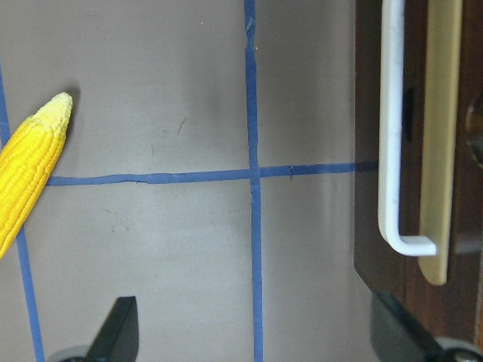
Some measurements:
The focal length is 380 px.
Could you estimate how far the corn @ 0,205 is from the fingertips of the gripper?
Roughly 0.277 m.
